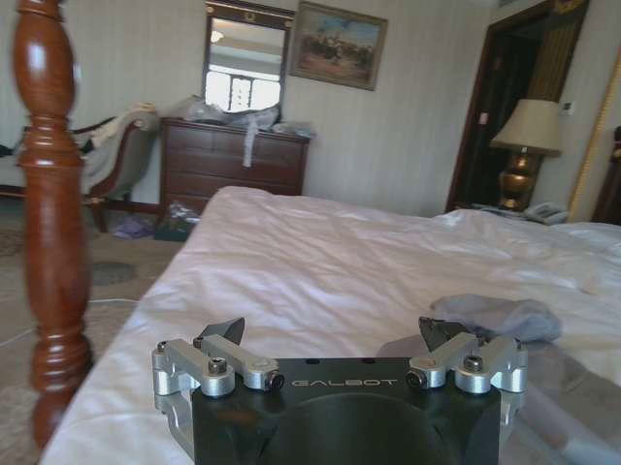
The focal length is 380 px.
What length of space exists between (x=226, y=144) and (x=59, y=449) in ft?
9.596

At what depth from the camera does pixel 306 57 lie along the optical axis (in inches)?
134.56

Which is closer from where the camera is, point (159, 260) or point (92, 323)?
point (92, 323)

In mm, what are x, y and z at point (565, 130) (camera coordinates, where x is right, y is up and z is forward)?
(1688, 716, 2537)

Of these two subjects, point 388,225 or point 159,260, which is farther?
point 159,260

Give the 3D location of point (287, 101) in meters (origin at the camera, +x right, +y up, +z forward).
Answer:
(-0.229, 1.253, 3.511)

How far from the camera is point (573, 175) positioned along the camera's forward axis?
2.427 metres

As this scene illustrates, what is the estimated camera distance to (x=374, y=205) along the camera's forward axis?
3.910m

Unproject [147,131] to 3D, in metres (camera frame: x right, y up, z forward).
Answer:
(-1.229, 0.788, 2.825)

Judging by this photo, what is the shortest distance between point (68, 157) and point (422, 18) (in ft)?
12.181

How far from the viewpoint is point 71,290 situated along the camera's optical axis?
0.639 meters

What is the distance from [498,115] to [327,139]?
5.417 feet

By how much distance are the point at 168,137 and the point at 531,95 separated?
2801 mm

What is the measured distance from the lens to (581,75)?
2450 mm

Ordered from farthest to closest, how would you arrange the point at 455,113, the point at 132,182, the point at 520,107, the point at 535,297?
1. the point at 455,113
2. the point at 132,182
3. the point at 520,107
4. the point at 535,297

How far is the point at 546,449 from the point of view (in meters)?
0.338

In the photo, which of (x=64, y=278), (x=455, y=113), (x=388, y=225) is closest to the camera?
(x=64, y=278)

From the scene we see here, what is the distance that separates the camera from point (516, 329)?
63.0cm

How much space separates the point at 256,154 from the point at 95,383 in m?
2.837

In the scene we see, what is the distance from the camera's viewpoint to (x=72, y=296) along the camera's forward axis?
0.644m

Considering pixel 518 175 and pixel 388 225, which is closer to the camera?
pixel 388 225

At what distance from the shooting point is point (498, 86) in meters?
3.579

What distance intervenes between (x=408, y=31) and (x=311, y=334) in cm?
365.0
